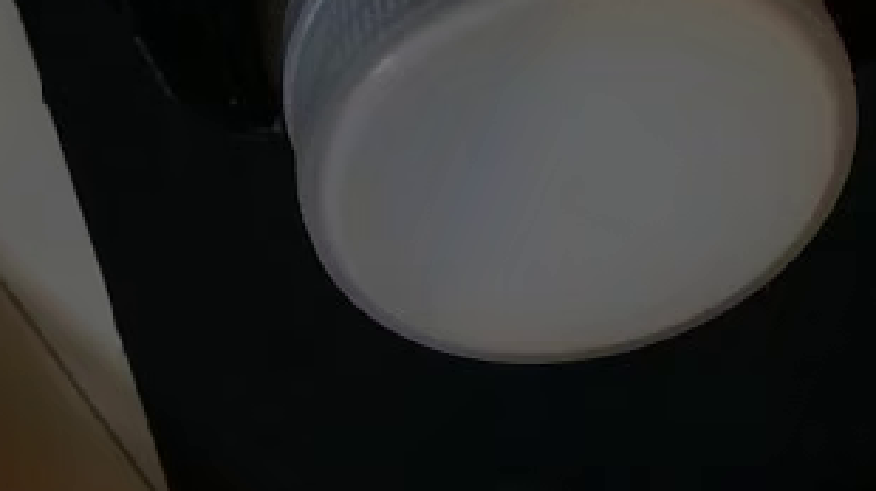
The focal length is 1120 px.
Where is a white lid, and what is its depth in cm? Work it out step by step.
Position in the image: (569, 97)
Opposite edges: (299, 147), (822, 16)
Size in the image = sqrt((822 - 299)^2 + (147 - 16)^2) = 539 px
Physical size ≈ 3.2 cm
Distance from the camera = focal length * physical size / size in the image = 1120 * 3.2 / 539 = 6.6 cm
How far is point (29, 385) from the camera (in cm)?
88.6
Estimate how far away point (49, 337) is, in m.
0.874
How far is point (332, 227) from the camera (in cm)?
7.1
